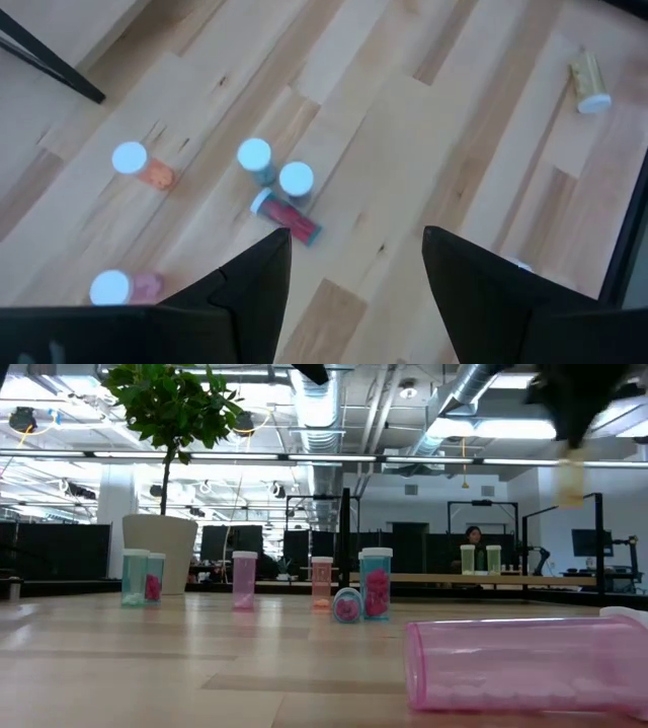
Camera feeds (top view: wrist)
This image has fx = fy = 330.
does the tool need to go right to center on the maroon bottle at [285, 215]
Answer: No
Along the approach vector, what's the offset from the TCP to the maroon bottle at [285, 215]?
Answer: That'd be 17.2 cm.
